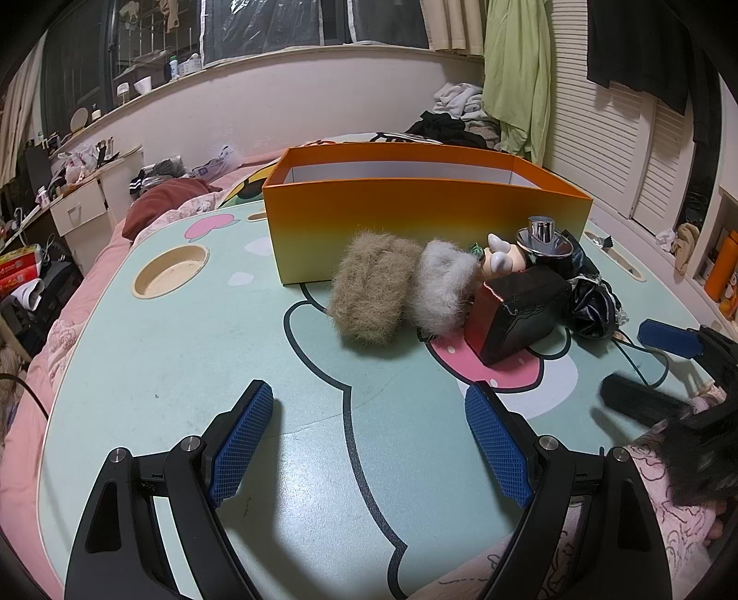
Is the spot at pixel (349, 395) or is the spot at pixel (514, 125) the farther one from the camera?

I'd go with the spot at pixel (514, 125).

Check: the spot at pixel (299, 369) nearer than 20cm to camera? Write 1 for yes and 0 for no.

1

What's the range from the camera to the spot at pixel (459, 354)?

14.1cm, roughly.

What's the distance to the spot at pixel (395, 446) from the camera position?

About 10.6cm from the camera.

